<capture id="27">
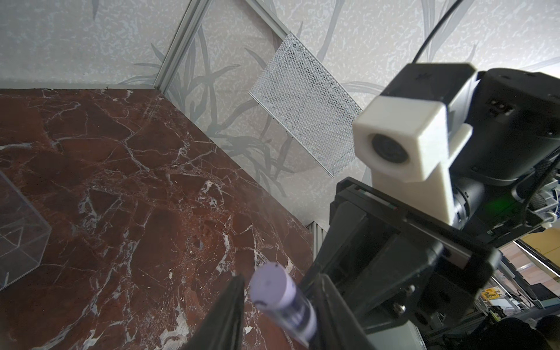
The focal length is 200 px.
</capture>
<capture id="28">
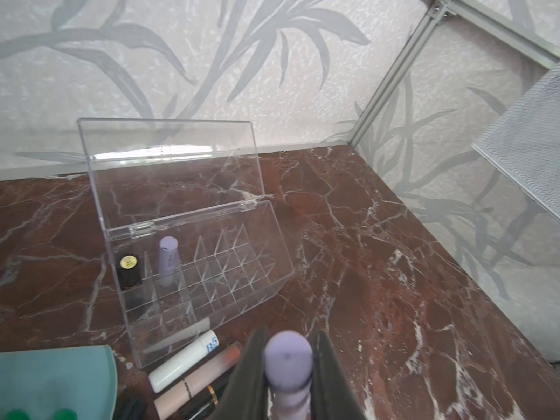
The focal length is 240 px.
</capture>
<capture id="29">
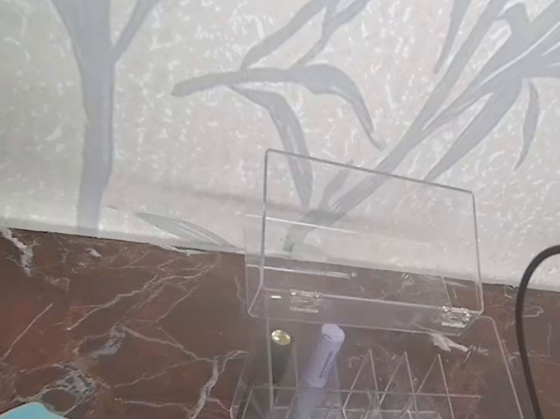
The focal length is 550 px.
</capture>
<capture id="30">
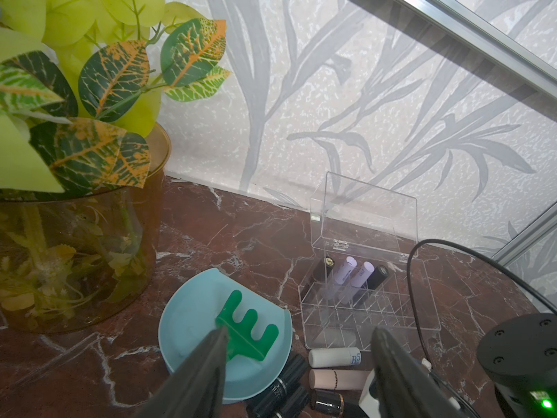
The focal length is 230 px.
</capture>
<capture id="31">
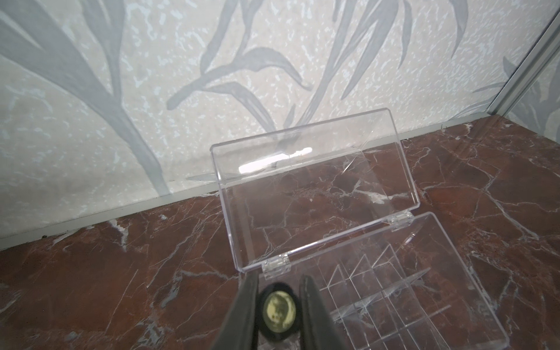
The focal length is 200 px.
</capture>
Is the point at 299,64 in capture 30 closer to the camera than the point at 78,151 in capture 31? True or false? False
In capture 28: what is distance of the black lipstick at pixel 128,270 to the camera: 22.2 centimeters
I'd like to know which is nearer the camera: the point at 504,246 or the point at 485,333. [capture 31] The point at 485,333
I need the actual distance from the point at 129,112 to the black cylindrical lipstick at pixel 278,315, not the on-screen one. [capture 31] 28.8 centimeters
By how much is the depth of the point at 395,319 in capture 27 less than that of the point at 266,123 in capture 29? 41.4 centimeters
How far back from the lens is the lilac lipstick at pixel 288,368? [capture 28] 7.6 centimeters
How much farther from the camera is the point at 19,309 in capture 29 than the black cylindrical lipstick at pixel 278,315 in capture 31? 33.8 centimeters
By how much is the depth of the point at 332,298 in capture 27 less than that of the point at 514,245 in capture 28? 46.6 centimeters
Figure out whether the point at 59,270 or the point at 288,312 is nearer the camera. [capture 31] The point at 288,312
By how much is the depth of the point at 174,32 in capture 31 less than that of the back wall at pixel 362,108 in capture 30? 21.9 centimeters
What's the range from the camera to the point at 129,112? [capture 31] 25.3 centimeters
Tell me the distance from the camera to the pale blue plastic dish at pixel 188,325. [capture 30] 28.0 centimeters
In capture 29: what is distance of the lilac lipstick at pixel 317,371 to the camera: 36.3 centimeters
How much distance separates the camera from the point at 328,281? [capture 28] 39.6 centimeters
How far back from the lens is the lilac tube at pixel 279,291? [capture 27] 7.4 centimeters
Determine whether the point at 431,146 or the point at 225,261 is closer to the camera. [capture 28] The point at 225,261
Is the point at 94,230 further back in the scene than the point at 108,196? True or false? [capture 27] False
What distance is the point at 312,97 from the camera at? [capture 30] 42.6 centimeters
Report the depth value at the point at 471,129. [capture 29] 59.3 centimeters
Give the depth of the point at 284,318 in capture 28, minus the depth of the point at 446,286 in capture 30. -16.2 centimeters
